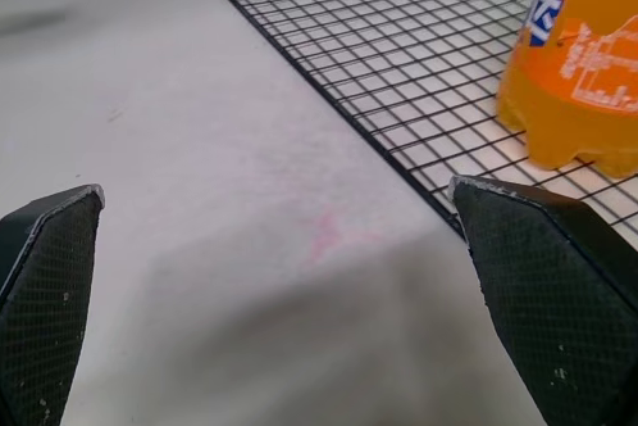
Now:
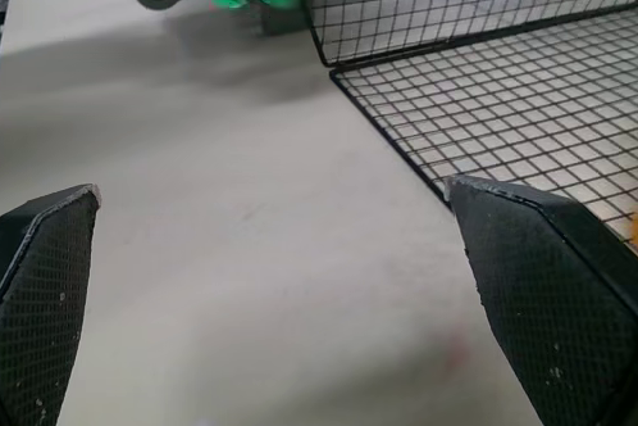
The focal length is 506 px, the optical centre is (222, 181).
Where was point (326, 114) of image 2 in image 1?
[204, 17]
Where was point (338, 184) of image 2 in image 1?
[215, 87]
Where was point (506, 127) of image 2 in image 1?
[387, 25]
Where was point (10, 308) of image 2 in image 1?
on the gripper
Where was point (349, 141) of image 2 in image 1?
[228, 44]
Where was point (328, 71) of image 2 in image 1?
out of view
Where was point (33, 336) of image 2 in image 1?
on the gripper
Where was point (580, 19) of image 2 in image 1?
out of view
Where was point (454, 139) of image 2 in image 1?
[335, 37]
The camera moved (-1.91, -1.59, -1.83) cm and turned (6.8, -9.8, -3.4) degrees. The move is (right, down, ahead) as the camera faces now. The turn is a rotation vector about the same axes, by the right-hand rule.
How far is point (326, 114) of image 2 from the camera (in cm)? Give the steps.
Match in image 1: (204, 17)
Lens distortion: small
Without the rotation = (204, 17) rotated by (-6.8, 9.8, 3.4) degrees = (298, 82)
Shift in y = 82 - 114 = -32 px
Pixels from centre = 82 - 181 = -99 px
Depth = (focal length * move down - pixels from centre * move ahead) / shift = (506 * (-1.59) - (-99) * (-1.83)) / (-32) = (-804.54 - 181.17) / (-32) = -985.71 / (-32) = 30.8 cm
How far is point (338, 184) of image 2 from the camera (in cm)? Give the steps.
Match in image 1: (215, 87)
Lens distortion: small
Without the rotation = (215, 87) rotated by (-6.8, 9.8, 3.4) degrees = (306, 150)
Shift in y = 150 - 184 = -34 px
Pixels from centre = 150 - 181 = -31 px
Depth = (focal length * move down - pixels from centre * move ahead) / shift = (506 * (-1.59) - (-31) * (-1.83)) / (-34) = (-804.54 - 56.73) / (-34) = -861.27 / (-34) = 25.3 cm
